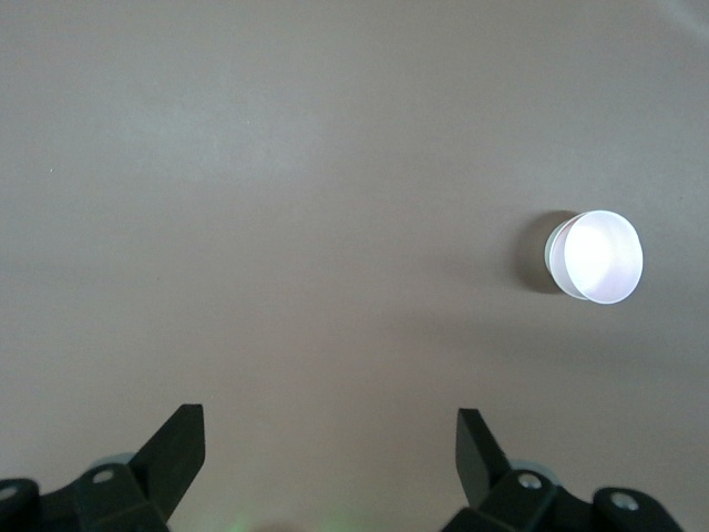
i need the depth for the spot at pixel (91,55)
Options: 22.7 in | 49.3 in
22.7 in

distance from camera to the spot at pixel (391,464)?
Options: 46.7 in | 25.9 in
25.9 in

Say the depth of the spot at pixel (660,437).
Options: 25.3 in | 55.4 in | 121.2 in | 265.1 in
25.3 in

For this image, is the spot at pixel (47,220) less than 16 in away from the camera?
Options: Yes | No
No

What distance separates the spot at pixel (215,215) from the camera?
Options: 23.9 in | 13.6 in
23.9 in

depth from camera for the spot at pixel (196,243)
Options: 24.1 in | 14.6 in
24.1 in

